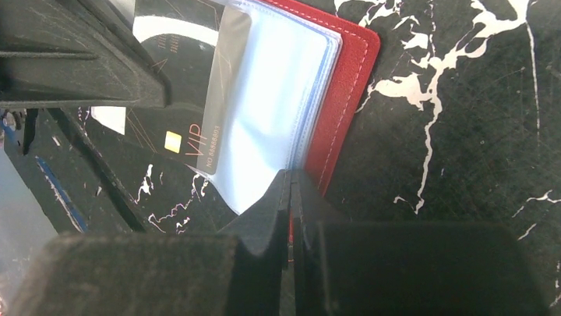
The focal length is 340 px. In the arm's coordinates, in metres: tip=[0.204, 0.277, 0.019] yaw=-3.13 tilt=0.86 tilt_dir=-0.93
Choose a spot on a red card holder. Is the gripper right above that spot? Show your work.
Red card holder: at (360, 47)
Going straight down, the gripper lands at: (301, 170)
Error right in the image ≈ 0.029 m
Error up in the image ≈ 0.054 m
Image right, in the arm's axes = (cos(yaw), sin(yaw)) = (cos(-3.13), sin(-3.13)) = (-1.000, -0.012)
Image up, in the arm's axes = (-sin(yaw), cos(yaw)) = (0.012, -1.000)
Move = error right × image right + error up × image up = 0.029 × (-1.000, -0.012) + 0.054 × (0.012, -1.000) = (-0.028, -0.054) m
Target = tip + move = (0.204, 0.277) + (-0.028, -0.054) = (0.176, 0.223) m
Distance to move = √((-0.028)² + (-0.054)²) = 0.061 m
Lined up (within 0.02 m)? 0.061 ≥ 0.02, so no
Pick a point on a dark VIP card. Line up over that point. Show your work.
Dark VIP card: at (191, 31)
Going straight down, the gripper lands at: (301, 170)
Error right in the image ≈ -0.053 m
Error up in the image ≈ 0.063 m
Image right, in the arm's axes = (cos(yaw), sin(yaw)) = (cos(-3.13), sin(-3.13)) = (-1.000, -0.012)
Image up, in the arm's axes = (-sin(yaw), cos(yaw)) = (0.012, -1.000)
Move = error right × image right + error up × image up = -0.053 × (-1.000, -0.012) + 0.063 × (0.012, -1.000) = (0.054, -0.062) m
Target = tip + move = (0.204, 0.277) + (0.054, -0.062) = (0.258, 0.215) m
Distance to move = √(0.054² + (-0.062)²) = 0.082 m
Lined up already (within 0.02 m)? 0.082 ≥ 0.02, so no
